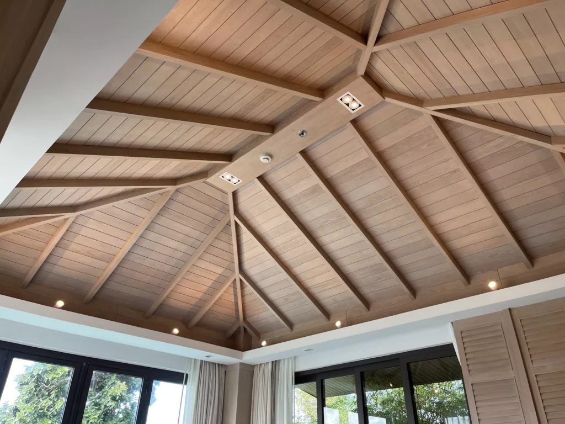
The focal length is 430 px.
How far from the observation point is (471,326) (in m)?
4.18

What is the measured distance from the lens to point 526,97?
2.79m

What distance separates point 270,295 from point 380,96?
3.03m

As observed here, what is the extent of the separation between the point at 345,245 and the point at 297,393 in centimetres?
237

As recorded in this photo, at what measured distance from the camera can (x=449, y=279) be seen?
439 centimetres

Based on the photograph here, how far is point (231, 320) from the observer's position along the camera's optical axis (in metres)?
5.96

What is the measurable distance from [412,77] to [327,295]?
9.36ft

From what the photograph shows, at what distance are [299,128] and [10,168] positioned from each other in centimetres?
210

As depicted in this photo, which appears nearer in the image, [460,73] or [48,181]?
[460,73]

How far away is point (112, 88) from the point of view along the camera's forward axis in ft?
8.95

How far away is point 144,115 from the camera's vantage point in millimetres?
2945

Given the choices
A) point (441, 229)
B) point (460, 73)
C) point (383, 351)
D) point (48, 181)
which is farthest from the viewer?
point (383, 351)

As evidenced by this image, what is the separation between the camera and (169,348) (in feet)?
17.8

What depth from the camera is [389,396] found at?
4773 mm

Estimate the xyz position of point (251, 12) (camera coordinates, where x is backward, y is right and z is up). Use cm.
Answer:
(-256, -19, 119)

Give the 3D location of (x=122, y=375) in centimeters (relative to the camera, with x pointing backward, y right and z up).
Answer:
(-541, -202, -206)

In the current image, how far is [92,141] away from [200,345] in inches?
127

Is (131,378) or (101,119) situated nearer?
(101,119)

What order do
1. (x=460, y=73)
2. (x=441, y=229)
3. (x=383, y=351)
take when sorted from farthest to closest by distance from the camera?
(x=383, y=351)
(x=441, y=229)
(x=460, y=73)

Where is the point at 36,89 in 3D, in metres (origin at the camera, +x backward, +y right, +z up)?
(-1.99, -1.14, 0.57)

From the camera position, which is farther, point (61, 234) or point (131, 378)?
point (131, 378)

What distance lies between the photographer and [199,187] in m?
4.33

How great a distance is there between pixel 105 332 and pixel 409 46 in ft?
13.8
